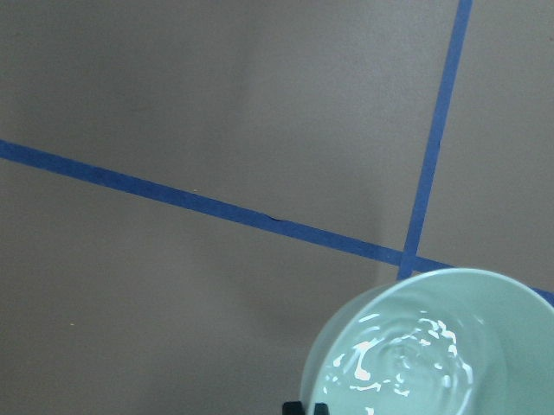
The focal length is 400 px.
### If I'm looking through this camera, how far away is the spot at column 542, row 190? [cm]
26.8 cm or so.

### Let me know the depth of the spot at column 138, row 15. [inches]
Estimated at 8.8 in.

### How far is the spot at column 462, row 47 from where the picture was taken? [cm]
25.9 cm, roughly.

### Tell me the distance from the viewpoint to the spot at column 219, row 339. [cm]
It's about 23.0 cm away.

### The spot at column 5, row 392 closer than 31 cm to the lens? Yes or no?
Yes

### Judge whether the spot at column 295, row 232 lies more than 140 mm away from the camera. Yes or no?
Yes

